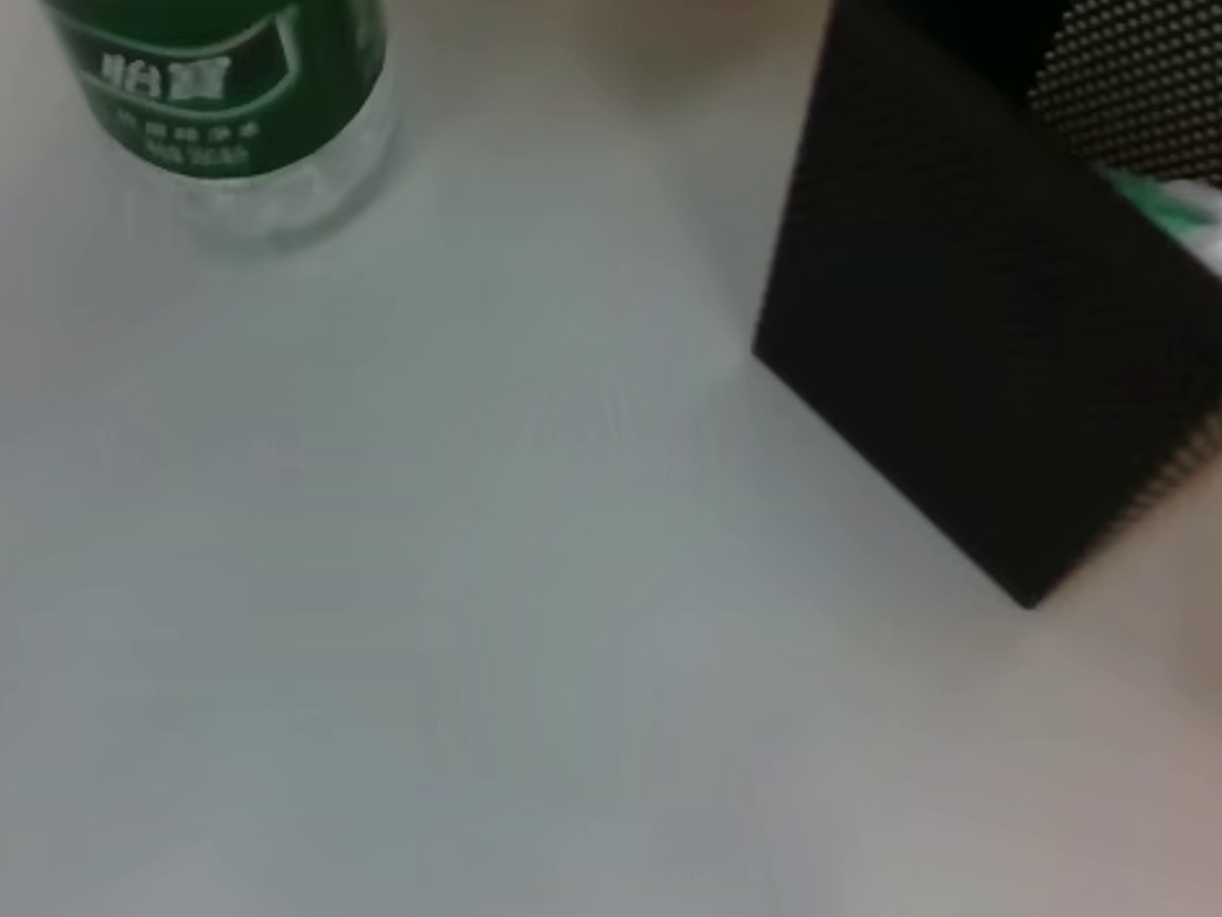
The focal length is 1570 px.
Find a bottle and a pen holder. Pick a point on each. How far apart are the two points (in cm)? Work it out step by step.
Bottle: at (209, 61), depth: about 26.3 cm
Pen holder: at (1020, 285), depth: about 21.7 cm
Offset in the image plane: about 12.6 cm
Depth offset = 26.3 - 21.7 = 4.6 cm
Distance = sqrt(offset in the image plane^2 + depth offset^2) = sqrt(12.6^2 + 4.6^2) = 13.4 cm
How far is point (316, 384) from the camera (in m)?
0.312
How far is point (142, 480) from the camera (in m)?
0.309
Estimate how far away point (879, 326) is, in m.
0.258
